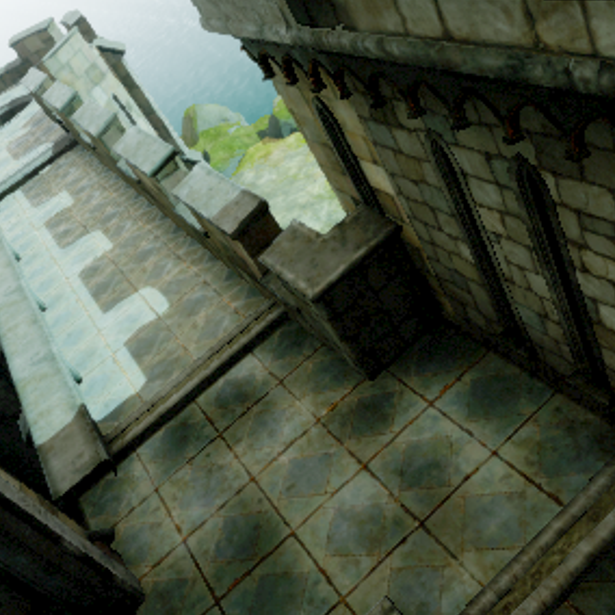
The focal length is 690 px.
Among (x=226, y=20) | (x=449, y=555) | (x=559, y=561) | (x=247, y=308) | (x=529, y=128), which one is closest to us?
(x=529, y=128)

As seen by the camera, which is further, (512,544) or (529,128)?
(512,544)

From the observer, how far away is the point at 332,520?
7.07m

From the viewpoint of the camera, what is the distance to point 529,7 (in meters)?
3.27

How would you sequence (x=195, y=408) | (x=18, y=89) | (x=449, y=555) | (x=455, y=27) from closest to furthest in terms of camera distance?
(x=455, y=27) → (x=449, y=555) → (x=195, y=408) → (x=18, y=89)

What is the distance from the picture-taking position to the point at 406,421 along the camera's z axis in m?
7.52

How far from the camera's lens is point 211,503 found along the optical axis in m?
8.04

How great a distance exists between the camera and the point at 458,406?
24.0ft

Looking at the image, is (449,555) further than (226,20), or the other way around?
(226,20)

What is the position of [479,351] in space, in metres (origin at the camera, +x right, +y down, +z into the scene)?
(1.95, 0.50, 7.71)

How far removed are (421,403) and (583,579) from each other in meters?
2.54

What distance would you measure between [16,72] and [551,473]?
101ft

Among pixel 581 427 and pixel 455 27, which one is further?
pixel 581 427

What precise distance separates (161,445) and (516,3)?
7338mm

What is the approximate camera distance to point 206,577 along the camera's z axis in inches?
289

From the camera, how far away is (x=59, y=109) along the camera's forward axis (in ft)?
58.5

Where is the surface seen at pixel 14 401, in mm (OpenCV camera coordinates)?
(-8005, 2590, 19437)

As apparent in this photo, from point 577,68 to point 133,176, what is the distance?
40.1ft

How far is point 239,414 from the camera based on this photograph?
888cm

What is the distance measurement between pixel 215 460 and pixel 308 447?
1298 mm

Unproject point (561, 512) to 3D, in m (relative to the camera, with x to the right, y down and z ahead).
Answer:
(2.22, 1.78, 5.91)

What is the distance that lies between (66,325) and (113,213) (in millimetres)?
3830

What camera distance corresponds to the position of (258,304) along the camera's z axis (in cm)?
1084
